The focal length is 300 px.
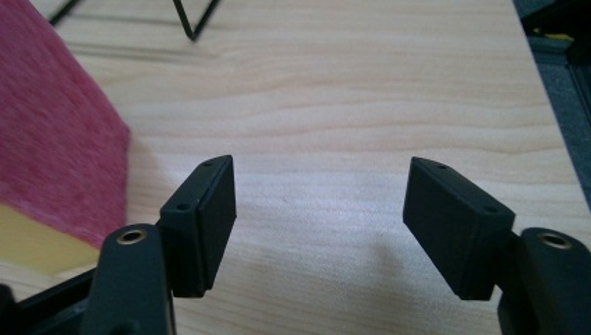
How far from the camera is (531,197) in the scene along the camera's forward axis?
0.125 meters

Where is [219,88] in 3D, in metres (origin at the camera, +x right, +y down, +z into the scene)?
(-0.042, -0.044, 0.168)

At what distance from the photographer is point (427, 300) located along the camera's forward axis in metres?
0.107

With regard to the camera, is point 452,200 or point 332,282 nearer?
point 452,200

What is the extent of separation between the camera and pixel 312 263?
0.116m

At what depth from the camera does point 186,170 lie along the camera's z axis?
141 millimetres

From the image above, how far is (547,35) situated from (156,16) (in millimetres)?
1439

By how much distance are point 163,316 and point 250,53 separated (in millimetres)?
163

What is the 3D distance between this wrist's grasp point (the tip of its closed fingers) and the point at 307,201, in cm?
2.0

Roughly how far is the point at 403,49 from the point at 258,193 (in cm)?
12.1

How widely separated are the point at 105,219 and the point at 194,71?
0.323 ft

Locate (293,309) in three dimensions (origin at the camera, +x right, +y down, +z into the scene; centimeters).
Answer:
(-0.1, 5.1, 10.8)

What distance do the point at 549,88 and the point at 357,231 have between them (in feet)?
4.067

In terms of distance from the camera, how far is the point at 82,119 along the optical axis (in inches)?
4.48

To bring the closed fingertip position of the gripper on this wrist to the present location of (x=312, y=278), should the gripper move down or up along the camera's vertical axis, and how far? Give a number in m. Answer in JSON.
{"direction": "down", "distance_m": 0.035}

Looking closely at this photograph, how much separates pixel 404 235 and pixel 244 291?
0.215ft

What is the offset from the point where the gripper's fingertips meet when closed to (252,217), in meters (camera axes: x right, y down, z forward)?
(-0.026, 0.014, 0.015)

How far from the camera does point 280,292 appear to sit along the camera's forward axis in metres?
0.112

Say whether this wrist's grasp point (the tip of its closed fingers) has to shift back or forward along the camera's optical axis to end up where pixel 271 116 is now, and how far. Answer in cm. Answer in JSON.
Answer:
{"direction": "forward", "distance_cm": 4.3}

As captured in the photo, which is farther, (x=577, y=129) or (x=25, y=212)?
(x=577, y=129)

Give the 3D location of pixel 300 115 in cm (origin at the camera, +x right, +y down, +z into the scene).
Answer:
(0.3, -2.6, 15.5)

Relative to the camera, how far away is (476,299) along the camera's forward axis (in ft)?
0.244

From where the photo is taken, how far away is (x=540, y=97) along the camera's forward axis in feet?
0.499

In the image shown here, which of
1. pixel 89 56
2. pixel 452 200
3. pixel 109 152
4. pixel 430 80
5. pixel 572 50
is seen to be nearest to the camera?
pixel 452 200

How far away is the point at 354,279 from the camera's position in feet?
0.369

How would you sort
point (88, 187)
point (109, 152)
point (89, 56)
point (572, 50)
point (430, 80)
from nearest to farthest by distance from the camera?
point (88, 187) → point (109, 152) → point (430, 80) → point (89, 56) → point (572, 50)
